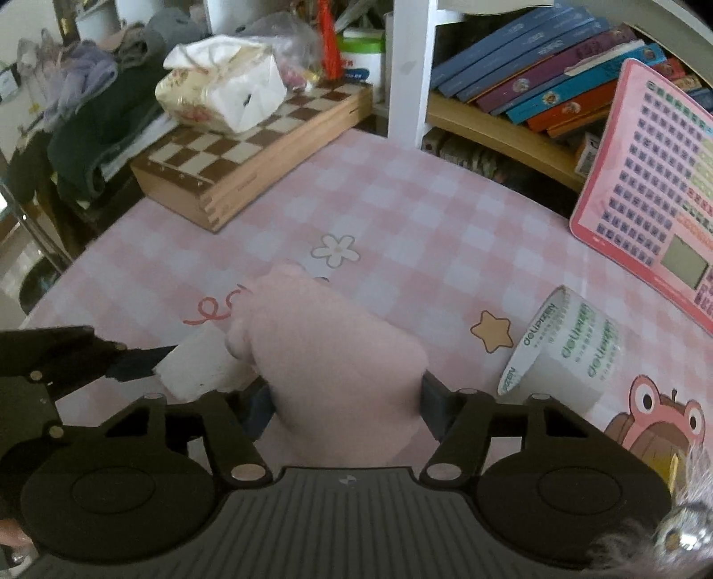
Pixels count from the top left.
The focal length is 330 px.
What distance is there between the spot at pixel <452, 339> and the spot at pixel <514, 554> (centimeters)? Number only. 20
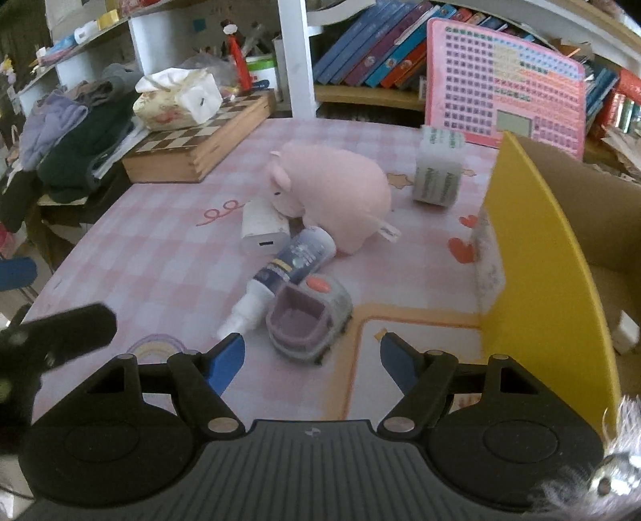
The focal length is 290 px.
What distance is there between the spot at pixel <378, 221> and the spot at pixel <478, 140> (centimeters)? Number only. 33
